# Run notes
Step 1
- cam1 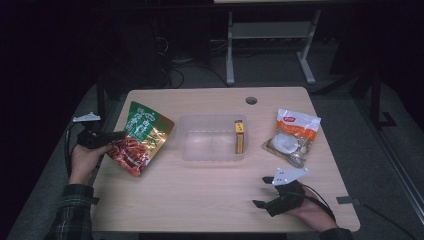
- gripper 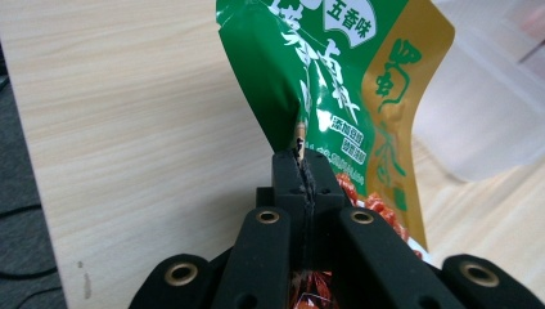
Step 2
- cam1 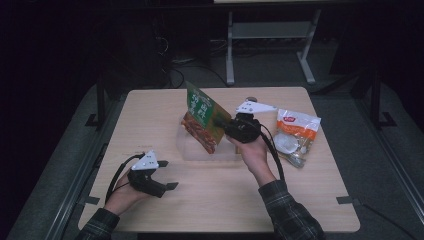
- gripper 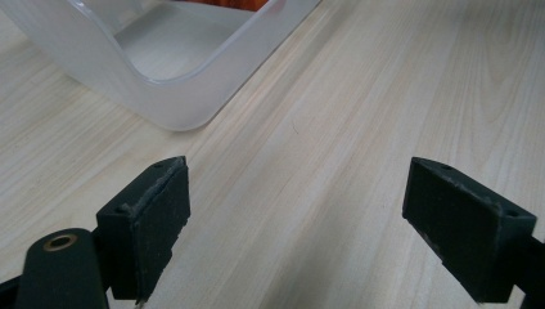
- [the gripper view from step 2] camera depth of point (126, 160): 16.8cm.
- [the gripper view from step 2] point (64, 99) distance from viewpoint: 19.2cm.
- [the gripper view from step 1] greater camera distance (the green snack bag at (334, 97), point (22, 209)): Point (22, 209).
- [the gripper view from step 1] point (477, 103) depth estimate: 20.5cm.
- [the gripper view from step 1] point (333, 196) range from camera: 7.9cm.
